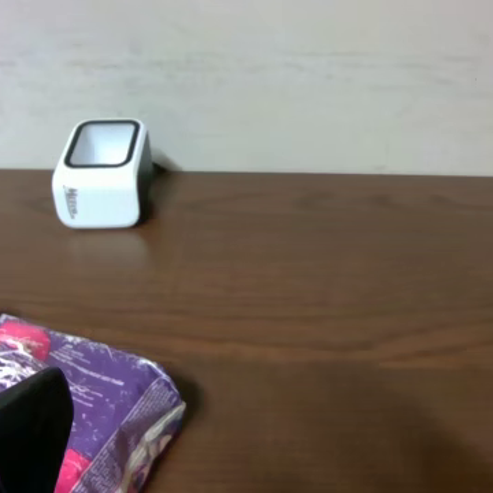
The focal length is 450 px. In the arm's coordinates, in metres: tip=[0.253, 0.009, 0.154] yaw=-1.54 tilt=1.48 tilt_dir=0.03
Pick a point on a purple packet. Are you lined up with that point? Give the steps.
Purple packet: pixel (129, 406)
Where the gripper would land if lowered straight down: below the picture
Gap right in the picture ~ -0.080 m
Gap up in the picture ~ 0.086 m
Picture right, in the arm's axes = (cos(yaw), sin(yaw)) = (cos(-1.54), sin(-1.54)) = (0.031, -1.000)
Picture up, in the arm's axes = (-sin(yaw), cos(yaw)) = (1.000, 0.031)
Move = gap right * picture right + gap up * picture up = -0.080 * (0.031, -1.000) + 0.086 * (1.000, 0.031) = (0.084, 0.083) m
Goal = tip + move = (0.253, 0.009) + (0.084, 0.083) = (0.337, 0.092) m
Distance to move = sqrt(0.084**2 + 0.083**2) = 0.118 m
Lined up (within 0.02 m)? 0.118 >= 0.02, so no
